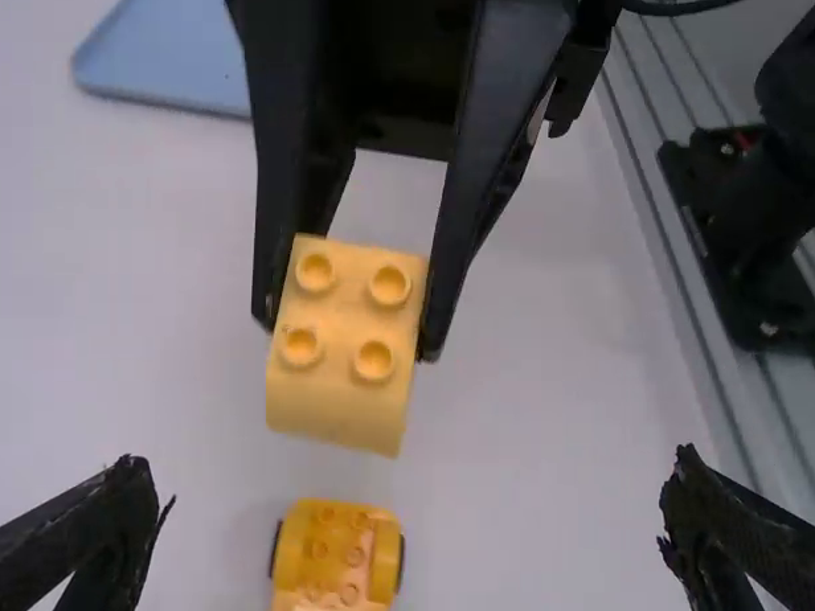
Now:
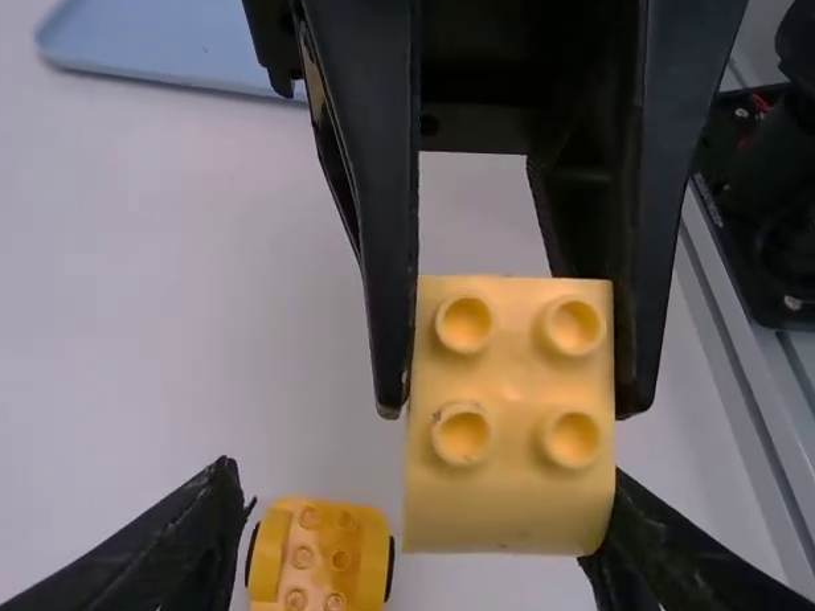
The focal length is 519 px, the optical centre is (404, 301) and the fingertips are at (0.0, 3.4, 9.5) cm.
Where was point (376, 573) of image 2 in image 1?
[388, 567]
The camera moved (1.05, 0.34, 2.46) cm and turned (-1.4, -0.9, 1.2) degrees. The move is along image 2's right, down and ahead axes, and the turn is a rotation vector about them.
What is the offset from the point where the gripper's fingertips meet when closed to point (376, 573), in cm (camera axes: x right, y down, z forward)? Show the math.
In image 1: (388, 567)
Lens distortion: small
With the camera's turn undone = (388, 567) rotated by (1.4, 0.9, -1.2) degrees = (402, 551)
Shift in x = 402 − 376 = 26 px
Pixels from centre = 402 − 404 = -2 px
Depth = (focal length × move right − pixels from centre × move ahead) ÷ shift = (519 × 1.05 − (-2) × 2.46) ÷ 26 = (544.95 − (-4.92)) ÷ 26 = 549.87 ÷ 26 = 21.1 cm
Right of the camera = (x − centre x) × depth ÷ focal length = (376 − 404) × 21.1 ÷ 519 = -1.1 cm
Down from the camera = (y − centre y) × depth ÷ focal length = (573 − 301) × 21.1 ÷ 519 = 11.1 cm
From the fingertips = (right, down, depth) − fingertips = (-1.1, 11.1, 21.1) − (0.0, 3.4, 9.5) = (-1.1, 7.7, 11.6) cm
Between the fingers? no
